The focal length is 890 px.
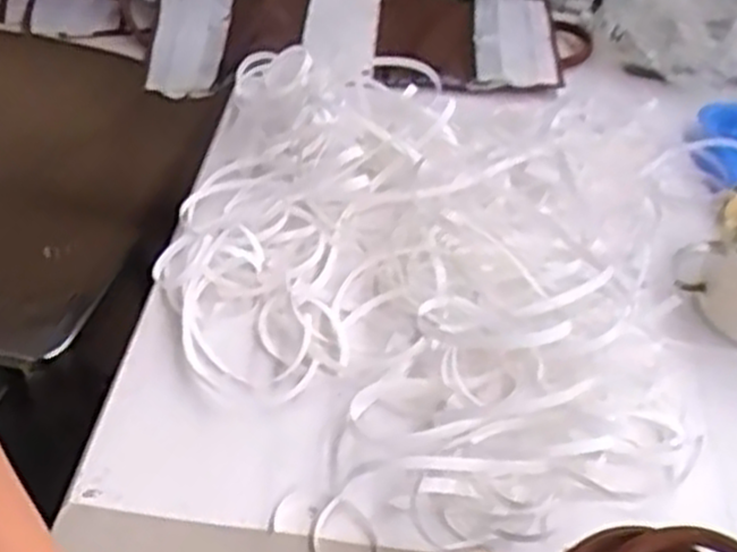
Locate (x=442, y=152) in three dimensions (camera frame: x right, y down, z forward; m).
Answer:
(0.069, -0.114, 0.840)

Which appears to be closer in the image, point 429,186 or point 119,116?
point 429,186

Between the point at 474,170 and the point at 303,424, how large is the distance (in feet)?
1.009

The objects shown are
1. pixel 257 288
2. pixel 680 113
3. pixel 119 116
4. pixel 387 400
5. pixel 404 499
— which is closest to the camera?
pixel 404 499

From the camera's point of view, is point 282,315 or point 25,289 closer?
point 282,315

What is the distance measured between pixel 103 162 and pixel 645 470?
0.856 m

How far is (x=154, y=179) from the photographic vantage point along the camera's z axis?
118.5cm

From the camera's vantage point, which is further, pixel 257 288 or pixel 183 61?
pixel 183 61

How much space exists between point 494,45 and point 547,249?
0.472m

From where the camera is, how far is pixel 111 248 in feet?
4.030

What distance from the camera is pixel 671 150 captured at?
3.185 ft

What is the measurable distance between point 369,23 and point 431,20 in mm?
85

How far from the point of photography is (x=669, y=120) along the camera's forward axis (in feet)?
3.391

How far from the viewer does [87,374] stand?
47.86 inches

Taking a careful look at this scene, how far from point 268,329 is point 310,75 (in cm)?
30.4

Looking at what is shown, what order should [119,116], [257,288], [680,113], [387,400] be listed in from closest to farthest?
[387,400] < [257,288] < [680,113] < [119,116]

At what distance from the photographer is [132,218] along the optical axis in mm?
1212

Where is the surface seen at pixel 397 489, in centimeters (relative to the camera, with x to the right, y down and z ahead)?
(1.9, 14.3, 58.6)

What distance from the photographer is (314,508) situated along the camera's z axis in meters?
0.602

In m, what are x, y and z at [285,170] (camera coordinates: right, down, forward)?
(-0.082, -0.103, 0.880)

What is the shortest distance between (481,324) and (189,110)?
1.978ft

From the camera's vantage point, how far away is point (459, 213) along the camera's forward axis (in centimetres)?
82.3

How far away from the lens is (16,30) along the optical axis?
1.189 meters
